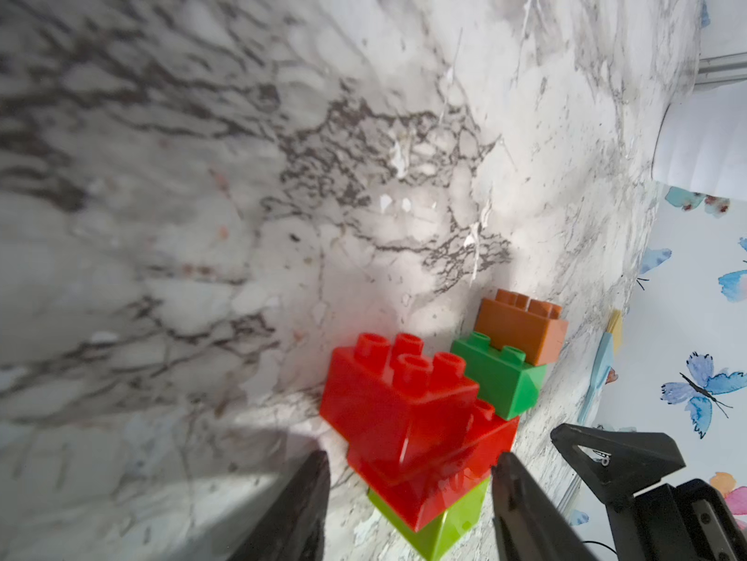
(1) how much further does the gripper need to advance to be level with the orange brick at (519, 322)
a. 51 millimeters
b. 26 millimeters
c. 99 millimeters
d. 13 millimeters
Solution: a
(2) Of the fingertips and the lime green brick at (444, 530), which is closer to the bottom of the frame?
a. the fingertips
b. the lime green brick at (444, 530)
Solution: b
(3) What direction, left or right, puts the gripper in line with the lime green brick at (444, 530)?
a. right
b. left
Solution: a
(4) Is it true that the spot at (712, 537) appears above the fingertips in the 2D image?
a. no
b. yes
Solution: a
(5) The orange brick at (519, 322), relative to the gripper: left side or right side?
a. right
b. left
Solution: a
